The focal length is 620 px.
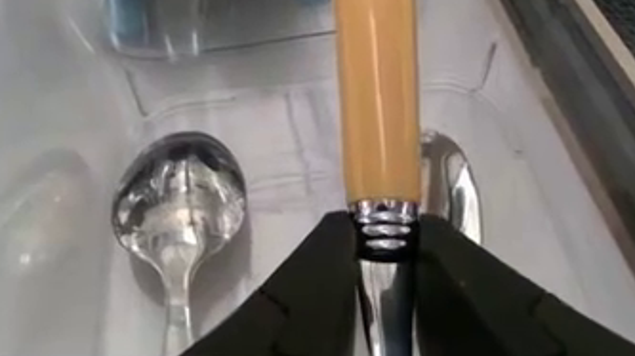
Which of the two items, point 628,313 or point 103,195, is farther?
point 103,195

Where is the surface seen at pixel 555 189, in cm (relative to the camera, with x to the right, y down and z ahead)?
(8.6, 0.4, 22.0)

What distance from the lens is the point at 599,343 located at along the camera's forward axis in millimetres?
63

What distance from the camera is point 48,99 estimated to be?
0.244m

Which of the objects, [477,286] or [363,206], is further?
[363,206]

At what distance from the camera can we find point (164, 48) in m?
0.259

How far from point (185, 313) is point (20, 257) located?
63 millimetres

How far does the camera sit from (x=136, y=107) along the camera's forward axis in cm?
24.1

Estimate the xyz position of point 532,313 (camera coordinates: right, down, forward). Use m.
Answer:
(0.024, 0.015, 0.070)

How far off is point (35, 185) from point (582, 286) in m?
0.189

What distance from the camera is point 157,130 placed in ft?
0.768

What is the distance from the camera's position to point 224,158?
20.8 cm

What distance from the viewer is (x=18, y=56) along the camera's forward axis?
259 mm

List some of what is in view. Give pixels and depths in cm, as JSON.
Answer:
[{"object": "orange-handled spoon", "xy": [374, 2], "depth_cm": 10.9}]

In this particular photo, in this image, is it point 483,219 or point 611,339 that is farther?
point 483,219

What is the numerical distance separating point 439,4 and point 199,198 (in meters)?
0.152

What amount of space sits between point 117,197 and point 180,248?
31 mm

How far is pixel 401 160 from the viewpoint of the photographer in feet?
0.349
